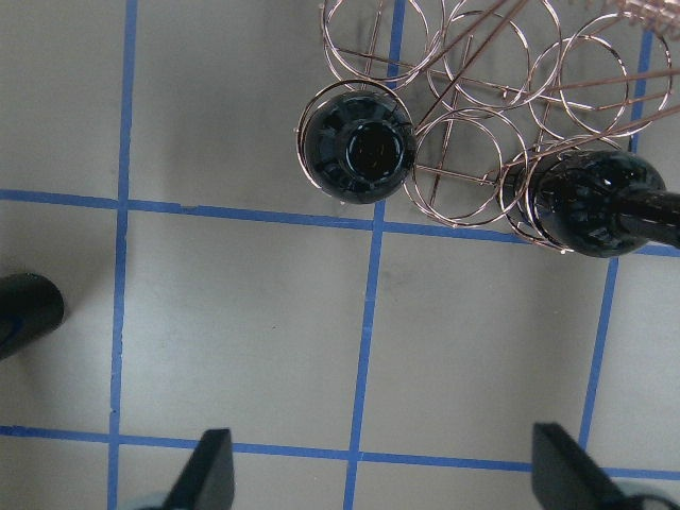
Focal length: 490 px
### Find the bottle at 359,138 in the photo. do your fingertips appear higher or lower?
Lower.

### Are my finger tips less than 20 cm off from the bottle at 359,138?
Yes.

